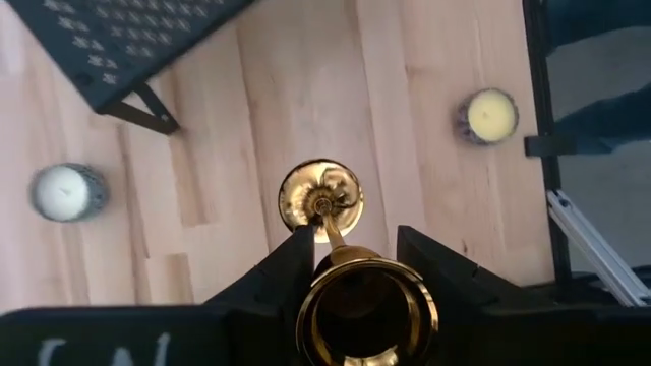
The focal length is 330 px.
At what distance from the camera does point (x=283, y=83) appear in centimetres? Looks like 37.5cm.
At what distance from the camera does point (x=326, y=54) appear in centimetres? Looks like 37.7cm.
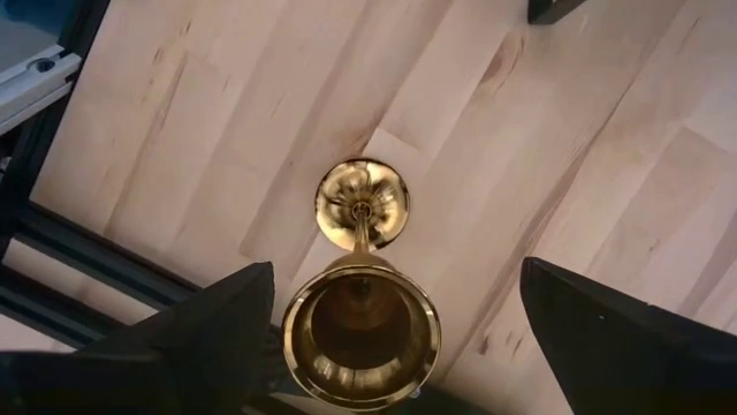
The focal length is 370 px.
At what distance from the camera does point (x=734, y=96) appear in centimetres? Looks like 25.3cm.
At what distance from the camera does point (x=266, y=359) appear in centimetres? Looks like 24.2cm.
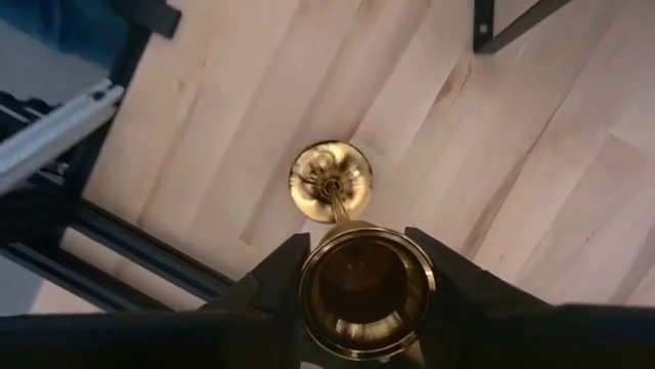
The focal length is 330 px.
At what distance from the camera does point (x=114, y=272) appear in centimetres? Looks like 30.3cm.
At what distance from the camera does point (x=49, y=23) appear in centimetres? Looks like 71.9cm.
